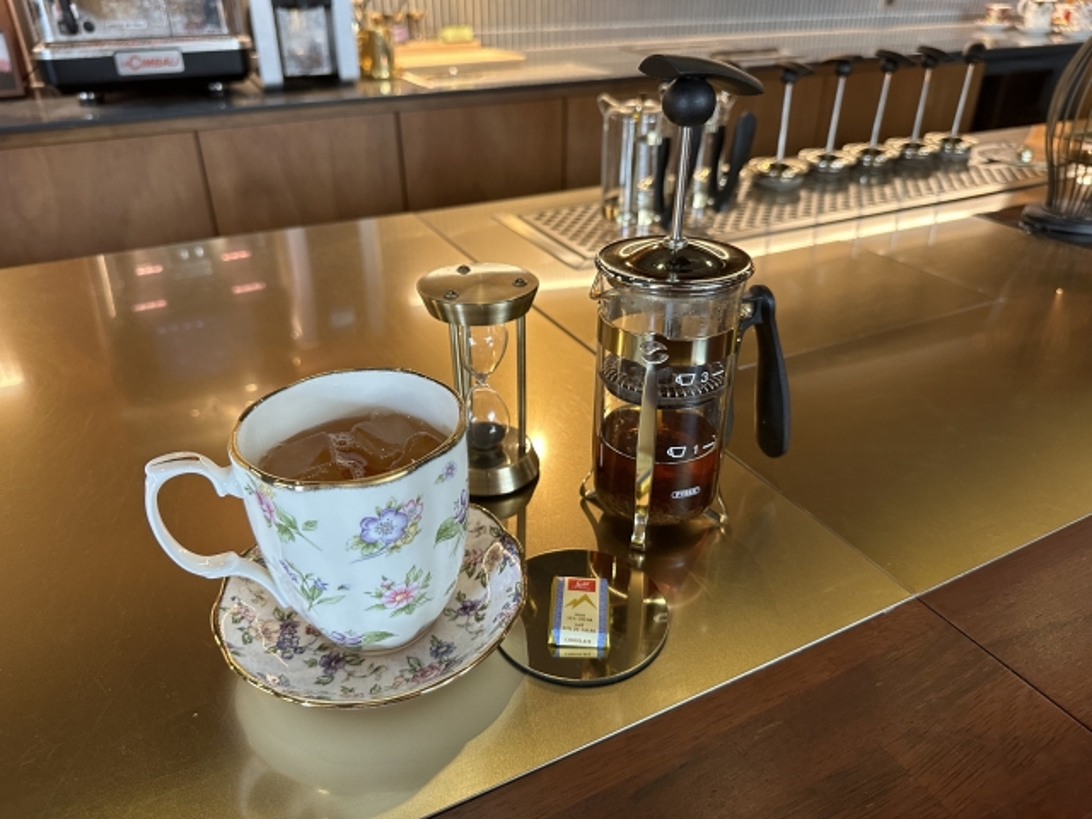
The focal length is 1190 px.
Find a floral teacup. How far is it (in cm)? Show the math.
Location: (340, 524)
Edges: (149, 463), (463, 548)
Size in pixels = sqrt((463 - 149)^2 + (548 - 463)^2) = 325 px
True size ≈ 12.6 cm
Distance from the camera = focal length * true size / size in pixels = 1190 * 12.6 / 325 = 46.1 cm
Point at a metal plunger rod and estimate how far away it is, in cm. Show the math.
Location: (679, 191)
Edges: (674, 249), (686, 128)
Size in pixels = sqrt((686 - 674)^2 + (249 - 128)^2) = 122 px
True size ≈ 5.3 cm
Distance from the camera = focal length * true size / size in pixels = 1190 * 5.3 / 122 = 51.7 cm
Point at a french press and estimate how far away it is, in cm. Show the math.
Location: (678, 345)
Edges: (644, 546), (698, 58)
Size in pixels = sqrt((698 - 644)^2 + (546 - 58)^2) = 491 px
True size ≈ 22.1 cm
Distance from the camera = focal length * true size / size in pixels = 1190 * 22.1 / 491 = 53.6 cm
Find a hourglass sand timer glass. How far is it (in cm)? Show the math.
Location: (480, 360)
Edges: (473, 265), (505, 493)
Size in pixels = sqrt((505 - 473)^2 + (493 - 265)^2) = 230 px
True size ≈ 11.4 cm
Distance from the camera = focal length * true size / size in pixels = 1190 * 11.4 / 230 = 59.0 cm
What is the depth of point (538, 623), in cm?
51.5
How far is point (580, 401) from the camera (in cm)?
69.1
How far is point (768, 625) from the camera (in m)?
0.52
